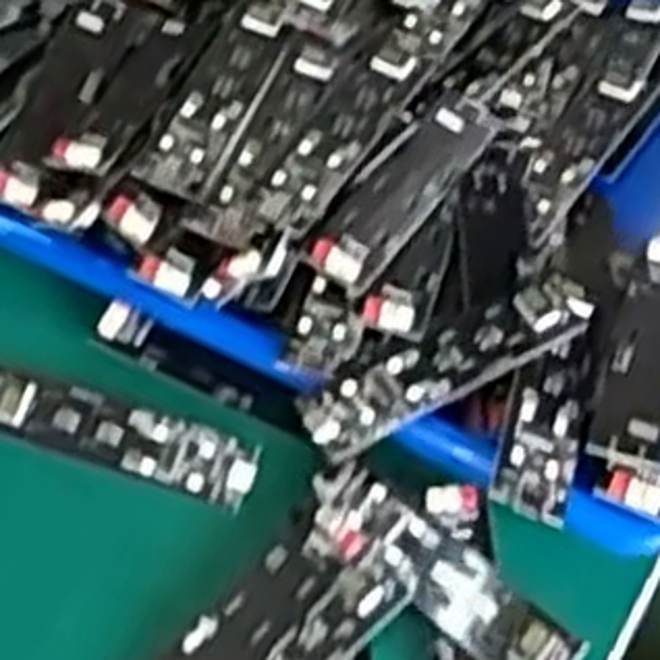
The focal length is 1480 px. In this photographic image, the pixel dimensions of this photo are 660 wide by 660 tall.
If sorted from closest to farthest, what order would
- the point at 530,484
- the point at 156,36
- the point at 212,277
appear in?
the point at 530,484
the point at 212,277
the point at 156,36

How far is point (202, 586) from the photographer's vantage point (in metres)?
0.451

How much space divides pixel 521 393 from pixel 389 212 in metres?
0.075

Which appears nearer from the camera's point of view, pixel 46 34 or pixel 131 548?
pixel 131 548

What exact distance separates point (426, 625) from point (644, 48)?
0.243 m

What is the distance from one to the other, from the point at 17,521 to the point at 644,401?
20.3 centimetres

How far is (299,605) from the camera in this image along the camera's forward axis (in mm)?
441

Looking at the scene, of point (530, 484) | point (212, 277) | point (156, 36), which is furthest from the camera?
point (156, 36)

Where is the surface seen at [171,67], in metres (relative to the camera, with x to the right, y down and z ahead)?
(-0.056, -0.093, 0.516)

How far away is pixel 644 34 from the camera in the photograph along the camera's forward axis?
560mm

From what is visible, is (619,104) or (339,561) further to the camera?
(619,104)

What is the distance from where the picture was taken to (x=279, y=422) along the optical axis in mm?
478

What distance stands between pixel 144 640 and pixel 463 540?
0.098 metres

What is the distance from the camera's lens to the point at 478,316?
0.466 meters

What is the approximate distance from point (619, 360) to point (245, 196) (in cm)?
12.9

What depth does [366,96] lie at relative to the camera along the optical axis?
0.499m

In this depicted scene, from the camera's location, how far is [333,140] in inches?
19.19

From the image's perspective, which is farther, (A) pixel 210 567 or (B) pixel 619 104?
(B) pixel 619 104

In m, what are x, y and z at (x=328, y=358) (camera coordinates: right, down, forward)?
(0.000, 0.008, 0.460)

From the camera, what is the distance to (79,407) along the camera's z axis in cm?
48.4

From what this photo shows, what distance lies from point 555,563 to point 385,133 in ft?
0.492

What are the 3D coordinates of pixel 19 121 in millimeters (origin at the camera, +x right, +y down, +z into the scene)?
(-107, -72, 508)

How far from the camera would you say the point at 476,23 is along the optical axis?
0.543 metres
